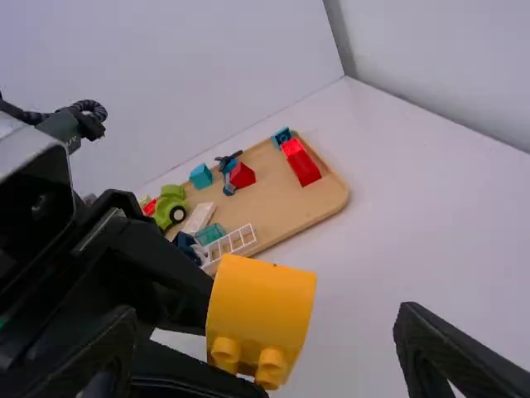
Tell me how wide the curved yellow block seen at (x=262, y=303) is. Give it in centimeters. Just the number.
3.1
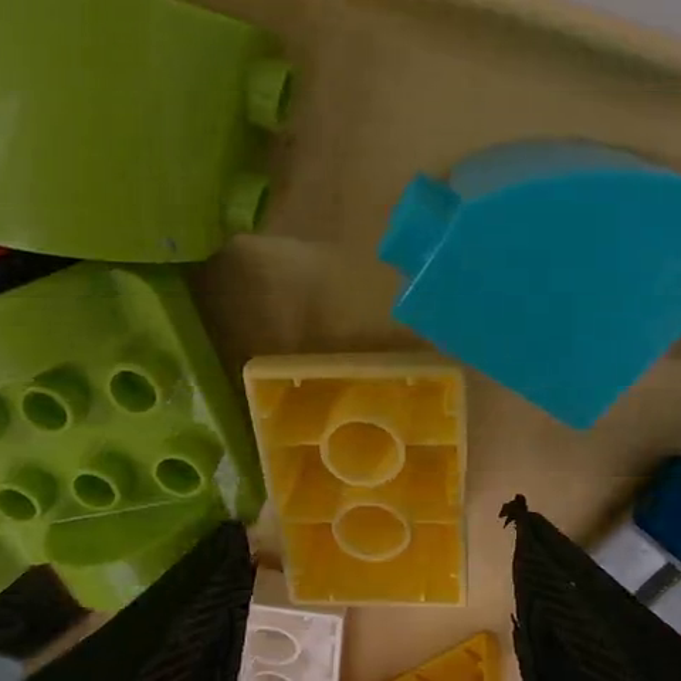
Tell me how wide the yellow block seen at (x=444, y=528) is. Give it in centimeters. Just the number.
3.1
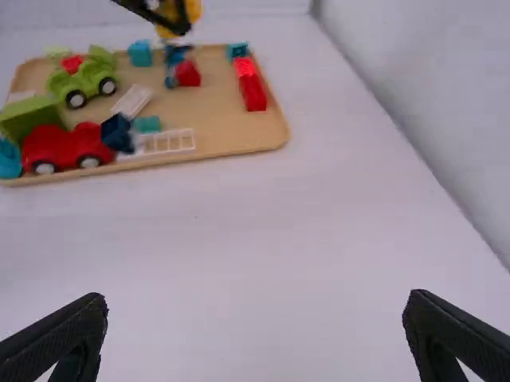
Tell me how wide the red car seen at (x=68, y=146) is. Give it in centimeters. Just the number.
4.7
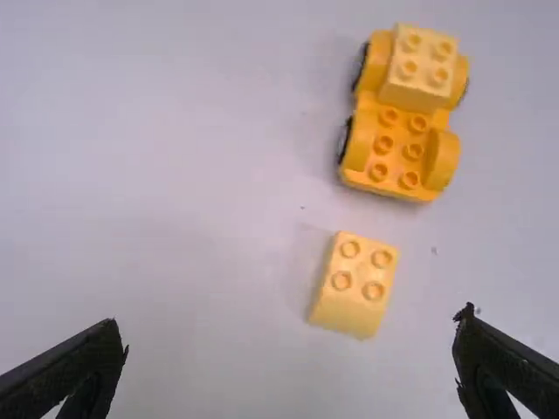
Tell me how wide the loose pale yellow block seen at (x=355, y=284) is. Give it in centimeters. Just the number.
3.4
